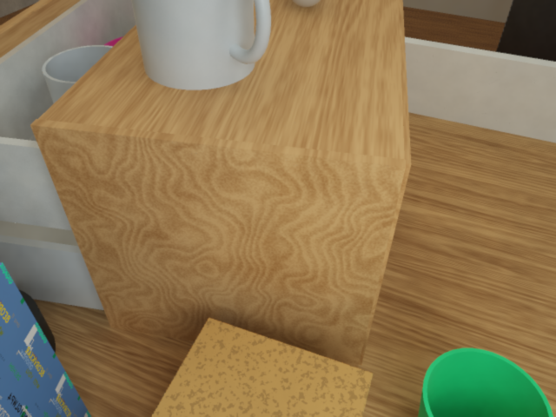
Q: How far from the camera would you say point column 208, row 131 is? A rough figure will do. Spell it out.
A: Three hundred eighteen millimetres.
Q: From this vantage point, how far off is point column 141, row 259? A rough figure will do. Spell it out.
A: Three hundred ninety-nine millimetres.
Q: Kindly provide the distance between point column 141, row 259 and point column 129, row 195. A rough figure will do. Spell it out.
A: Seventy-two millimetres.
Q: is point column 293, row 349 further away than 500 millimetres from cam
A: Nope.
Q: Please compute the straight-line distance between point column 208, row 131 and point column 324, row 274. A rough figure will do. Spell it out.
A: One hundred forty-two millimetres.
